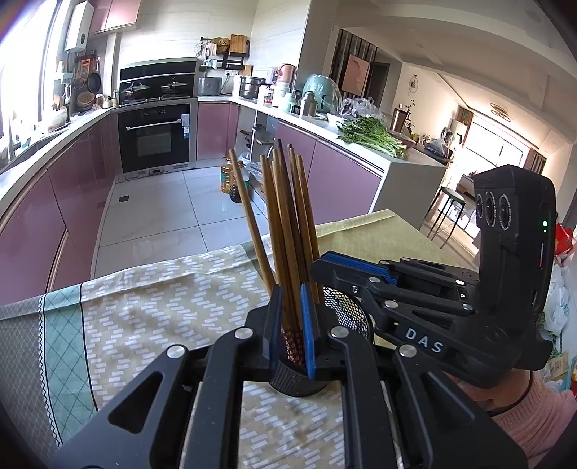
If I'm looking through this camera, how far away is the point at (179, 187)?
Options: 113.7 centimeters | 179.5 centimeters

179.5 centimeters

If I'm looking through this camera, how far away is the point at (173, 304)?
Options: 8.3 centimeters | 4.9 centimeters | 23.8 centimeters | 14.1 centimeters

23.8 centimeters

If I'm looking through this camera, how far away is the point at (157, 298)?
Options: 33.2 centimeters | 23.6 centimeters

23.6 centimeters

If I'm looking through this camera, how far away is the point at (298, 185)?
Options: 7.9 centimeters | 5.4 centimeters | 11.6 centimeters | 17.0 centimeters

17.0 centimeters

If I'm looking through this camera, how far away is the point at (439, 80)?
Options: 220.1 centimeters | 349.4 centimeters | 554.6 centimeters

349.4 centimeters

If I'm looking through this camera, how far away is the point at (179, 110)?
Options: 165.5 centimeters | 233.7 centimeters

165.5 centimeters

What depth would a depth sensor at the camera report for the point at (342, 191)?
Options: 53.8 centimeters | 32.2 centimeters | 89.8 centimeters

89.8 centimeters

